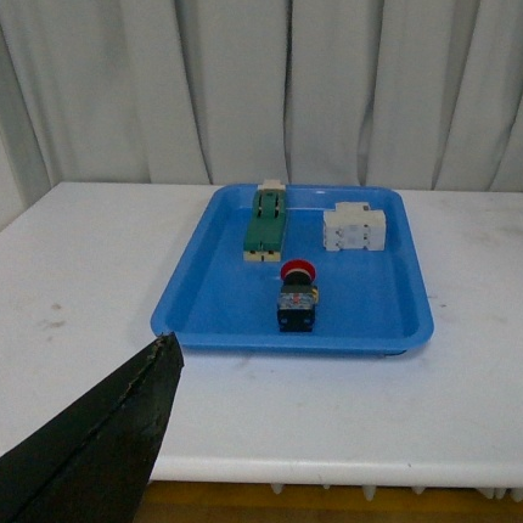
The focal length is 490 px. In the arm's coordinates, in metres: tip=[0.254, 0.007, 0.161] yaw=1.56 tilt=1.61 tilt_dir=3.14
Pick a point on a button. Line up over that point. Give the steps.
Button: pixel (297, 296)
Where the gripper would land: below the image
Offset right in the image ≈ -0.031 m
Offset up in the image ≈ 0.316 m
Image right, in the arm's axes = (cos(yaw), sin(yaw)) = (cos(1.56), sin(1.56)) = (0.011, 1.000)
Image up, in the arm's axes = (-sin(yaw), cos(yaw)) = (-1.000, 0.011)
Move = offset right * image right + offset up * image up = -0.031 * (0.011, 1.000) + 0.316 * (-1.000, 0.011) = (-0.316, -0.028) m
New position = tip + move = (0.254, 0.007) + (-0.316, -0.028) = (-0.062, -0.021) m
Distance to move = sqrt((-0.316)^2 + (-0.028)^2) = 0.317 m
Lined up to begin with (within 0.02 m)? 0.317 >= 0.02, so no
